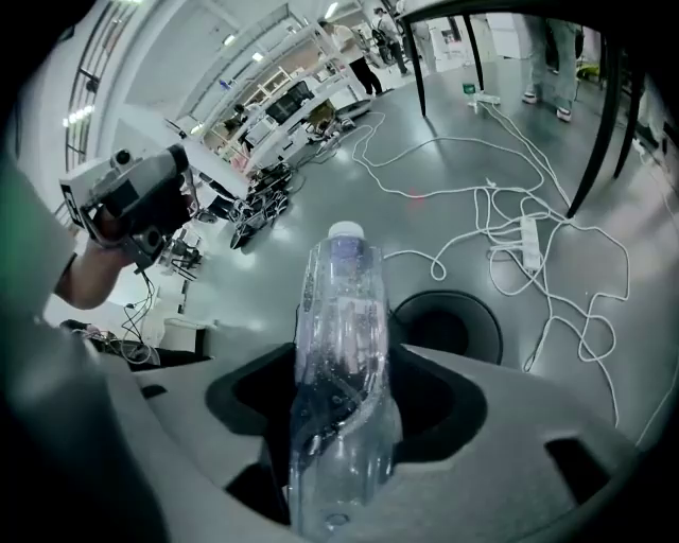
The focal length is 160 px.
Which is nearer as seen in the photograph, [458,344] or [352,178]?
[458,344]

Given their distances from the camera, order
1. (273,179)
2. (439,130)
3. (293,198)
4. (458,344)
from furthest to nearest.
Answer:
(273,179) → (293,198) → (439,130) → (458,344)

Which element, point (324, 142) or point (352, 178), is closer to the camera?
point (352, 178)

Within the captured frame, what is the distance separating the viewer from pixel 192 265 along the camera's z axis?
337.0 centimetres

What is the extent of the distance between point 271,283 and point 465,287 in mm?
1119

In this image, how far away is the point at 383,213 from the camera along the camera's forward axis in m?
0.773

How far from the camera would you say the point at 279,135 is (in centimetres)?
171.4

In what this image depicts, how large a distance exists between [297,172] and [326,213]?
0.949 meters

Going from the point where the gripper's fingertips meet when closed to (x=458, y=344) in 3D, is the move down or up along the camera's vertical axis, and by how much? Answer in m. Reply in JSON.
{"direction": "down", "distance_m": 0.198}

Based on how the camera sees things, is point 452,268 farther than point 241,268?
No

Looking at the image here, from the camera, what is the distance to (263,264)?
1.247 m

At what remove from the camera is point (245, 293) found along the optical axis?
126.2 cm

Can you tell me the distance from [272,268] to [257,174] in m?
1.590

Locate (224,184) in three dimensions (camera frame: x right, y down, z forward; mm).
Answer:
(-1640, -1161, 1829)

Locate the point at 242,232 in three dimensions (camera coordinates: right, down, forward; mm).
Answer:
(-1001, -339, 1474)

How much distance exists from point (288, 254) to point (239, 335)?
79.2 cm

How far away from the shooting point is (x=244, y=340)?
1053mm

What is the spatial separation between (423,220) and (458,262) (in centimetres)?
24.0

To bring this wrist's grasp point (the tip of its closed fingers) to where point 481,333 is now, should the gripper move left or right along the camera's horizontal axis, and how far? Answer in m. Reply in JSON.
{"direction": "right", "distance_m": 0.450}

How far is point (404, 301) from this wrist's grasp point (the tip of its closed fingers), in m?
0.525

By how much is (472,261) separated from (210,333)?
2375 millimetres

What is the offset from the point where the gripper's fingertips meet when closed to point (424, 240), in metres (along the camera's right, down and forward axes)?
(0.355, -0.159, 0.504)

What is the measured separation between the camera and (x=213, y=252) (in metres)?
2.533

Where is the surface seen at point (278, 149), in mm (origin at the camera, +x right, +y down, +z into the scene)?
(-866, -1641, 1871)

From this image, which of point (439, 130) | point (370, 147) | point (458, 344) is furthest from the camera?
point (370, 147)

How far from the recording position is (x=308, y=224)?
1.095 metres

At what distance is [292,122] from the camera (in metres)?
1.623
